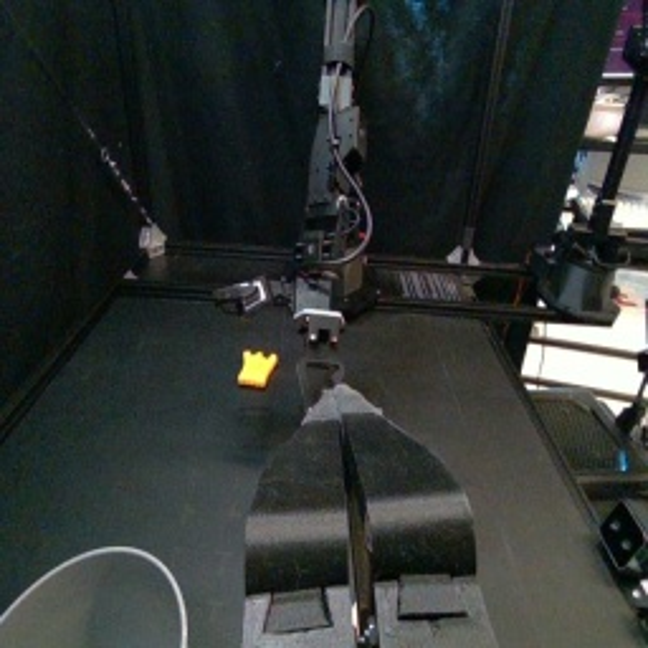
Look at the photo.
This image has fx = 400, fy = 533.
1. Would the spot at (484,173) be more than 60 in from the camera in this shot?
no
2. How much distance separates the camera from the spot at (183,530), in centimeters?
The depth is 45.7 cm.
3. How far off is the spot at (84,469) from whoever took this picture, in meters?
About 0.525 m from the camera.
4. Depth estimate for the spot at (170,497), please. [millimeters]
It's about 490 mm away.
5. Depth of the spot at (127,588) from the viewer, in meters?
About 0.317 m.
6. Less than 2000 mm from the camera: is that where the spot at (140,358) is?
yes
